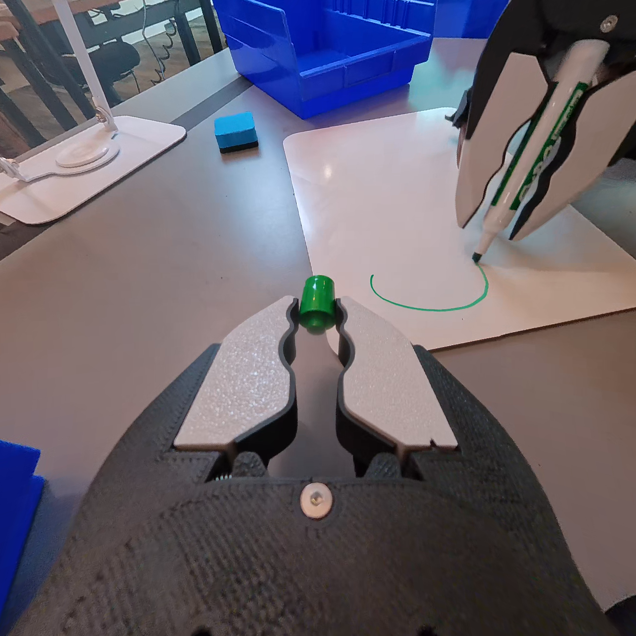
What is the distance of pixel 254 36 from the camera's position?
363mm

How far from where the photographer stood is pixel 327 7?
1.562 feet

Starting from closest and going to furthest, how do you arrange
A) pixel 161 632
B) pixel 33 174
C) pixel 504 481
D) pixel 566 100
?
pixel 161 632
pixel 504 481
pixel 566 100
pixel 33 174

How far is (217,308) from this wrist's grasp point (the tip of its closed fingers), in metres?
0.096

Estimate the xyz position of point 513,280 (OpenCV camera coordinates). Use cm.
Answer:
(14.3, -2.7, 19.4)

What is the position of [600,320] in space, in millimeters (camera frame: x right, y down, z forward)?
(183, 1, 173)

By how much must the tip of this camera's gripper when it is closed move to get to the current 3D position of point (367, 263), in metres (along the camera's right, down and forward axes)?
(0.040, -0.035, 0.070)

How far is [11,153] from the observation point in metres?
1.085

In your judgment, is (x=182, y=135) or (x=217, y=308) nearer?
(x=217, y=308)

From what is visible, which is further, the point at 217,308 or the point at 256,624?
the point at 217,308

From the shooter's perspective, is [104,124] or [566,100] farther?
[104,124]

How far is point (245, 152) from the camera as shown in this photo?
1.081ft

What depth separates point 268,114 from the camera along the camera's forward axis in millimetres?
383

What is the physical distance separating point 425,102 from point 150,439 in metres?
0.480

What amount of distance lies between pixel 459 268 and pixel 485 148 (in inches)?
3.07

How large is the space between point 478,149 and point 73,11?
5.901 ft

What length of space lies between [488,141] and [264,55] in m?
0.371

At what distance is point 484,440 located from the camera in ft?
0.212

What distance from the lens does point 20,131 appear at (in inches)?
50.81

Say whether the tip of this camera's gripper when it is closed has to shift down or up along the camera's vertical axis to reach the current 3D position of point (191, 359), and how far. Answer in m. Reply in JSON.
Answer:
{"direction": "down", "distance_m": 0.037}

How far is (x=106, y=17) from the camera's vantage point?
4.500 feet

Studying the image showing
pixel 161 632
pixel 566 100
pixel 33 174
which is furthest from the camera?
pixel 33 174

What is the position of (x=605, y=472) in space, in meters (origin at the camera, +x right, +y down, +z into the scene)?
(0.140, 0.075, 0.130)

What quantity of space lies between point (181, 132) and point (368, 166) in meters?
0.270

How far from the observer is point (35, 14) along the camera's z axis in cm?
95.9

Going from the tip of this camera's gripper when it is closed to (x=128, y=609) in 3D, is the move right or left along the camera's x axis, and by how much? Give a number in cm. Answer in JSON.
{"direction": "left", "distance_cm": 2.7}

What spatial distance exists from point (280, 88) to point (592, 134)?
37.7cm
